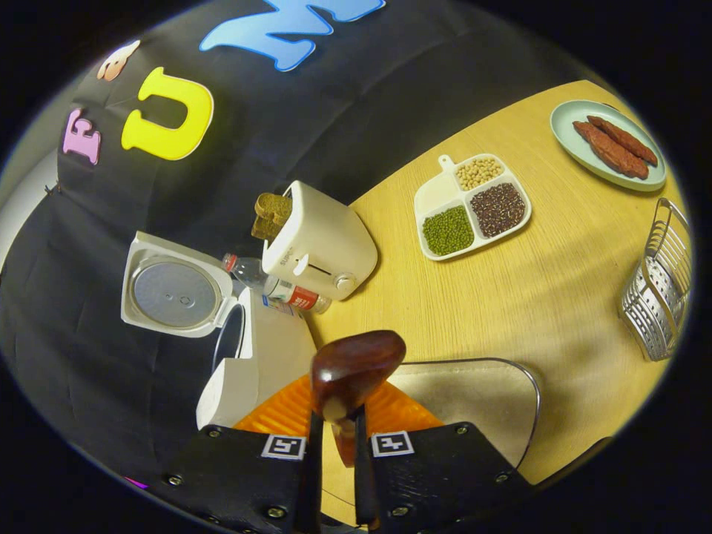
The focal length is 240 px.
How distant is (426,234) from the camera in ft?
1.092

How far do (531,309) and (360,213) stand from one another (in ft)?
1.406

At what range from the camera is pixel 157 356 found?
0.820 metres

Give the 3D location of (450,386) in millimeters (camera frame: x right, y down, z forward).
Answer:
(103, 140, 207)

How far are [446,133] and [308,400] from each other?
0.592m

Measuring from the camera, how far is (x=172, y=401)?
0.686 metres

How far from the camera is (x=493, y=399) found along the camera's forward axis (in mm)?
162

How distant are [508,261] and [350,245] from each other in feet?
0.728

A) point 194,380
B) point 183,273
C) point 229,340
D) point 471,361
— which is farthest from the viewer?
point 194,380

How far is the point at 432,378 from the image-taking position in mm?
230

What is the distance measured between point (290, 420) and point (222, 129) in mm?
645

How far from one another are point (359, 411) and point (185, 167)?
2.427ft

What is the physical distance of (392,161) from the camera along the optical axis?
52.4 cm

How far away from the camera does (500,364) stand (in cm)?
18.1

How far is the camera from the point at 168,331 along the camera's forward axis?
0.379 m

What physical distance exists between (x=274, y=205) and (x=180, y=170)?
428 millimetres

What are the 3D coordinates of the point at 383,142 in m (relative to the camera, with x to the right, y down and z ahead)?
(0.069, -0.329, 0.480)

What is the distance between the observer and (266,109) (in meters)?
0.396

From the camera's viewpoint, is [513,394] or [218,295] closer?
[513,394]

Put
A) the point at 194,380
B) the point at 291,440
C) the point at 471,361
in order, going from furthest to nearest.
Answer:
the point at 194,380, the point at 471,361, the point at 291,440

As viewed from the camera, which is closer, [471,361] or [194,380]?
[471,361]

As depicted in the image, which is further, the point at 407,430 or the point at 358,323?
the point at 358,323

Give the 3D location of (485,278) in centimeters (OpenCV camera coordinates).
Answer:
(15.1, 1.4, 24.6)
